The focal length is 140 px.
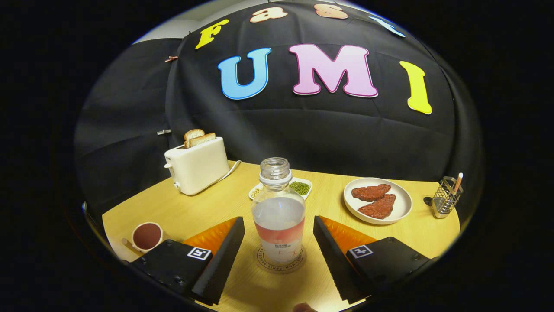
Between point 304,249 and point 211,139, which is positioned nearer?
point 304,249

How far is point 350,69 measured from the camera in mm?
384

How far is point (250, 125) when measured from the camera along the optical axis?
63.5 centimetres

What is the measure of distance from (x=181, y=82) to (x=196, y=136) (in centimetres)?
76.2

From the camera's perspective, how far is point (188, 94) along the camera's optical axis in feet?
2.331

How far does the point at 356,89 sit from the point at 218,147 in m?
0.567

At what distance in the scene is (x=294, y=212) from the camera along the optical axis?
11.9 cm

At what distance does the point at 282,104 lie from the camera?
0.544 metres

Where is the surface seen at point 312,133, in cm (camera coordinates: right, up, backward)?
(12.8, 12.9, -54.9)

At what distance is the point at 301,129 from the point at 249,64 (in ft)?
1.466

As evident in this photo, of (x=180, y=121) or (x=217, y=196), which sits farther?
(x=180, y=121)

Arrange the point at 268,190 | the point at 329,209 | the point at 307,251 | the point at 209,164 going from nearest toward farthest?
the point at 268,190 → the point at 307,251 → the point at 329,209 → the point at 209,164

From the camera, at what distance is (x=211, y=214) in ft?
1.008

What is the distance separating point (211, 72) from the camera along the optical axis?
58.8 centimetres

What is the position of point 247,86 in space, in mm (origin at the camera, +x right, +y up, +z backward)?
(-154, 401, -560)

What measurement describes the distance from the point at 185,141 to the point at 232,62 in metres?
0.529

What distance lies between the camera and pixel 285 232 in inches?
4.61

